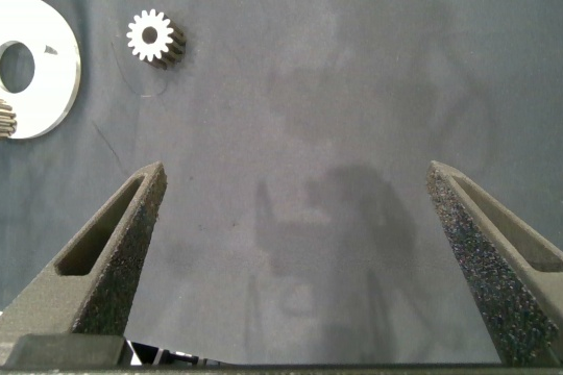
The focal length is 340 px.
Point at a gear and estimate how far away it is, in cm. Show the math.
Position in the image: (156, 35)
Edges: (140, 60), (171, 21)
Apparent span = √((171 − 140)² + (60 − 21)²) = 50 px
True span ≈ 4.1 cm
Depth = focal length × true span ÷ apparent span = 340 × 4.1 ÷ 50 = 27.9 cm
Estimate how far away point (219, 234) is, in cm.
30.3
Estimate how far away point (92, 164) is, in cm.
32.5
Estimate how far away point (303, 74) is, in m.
0.280
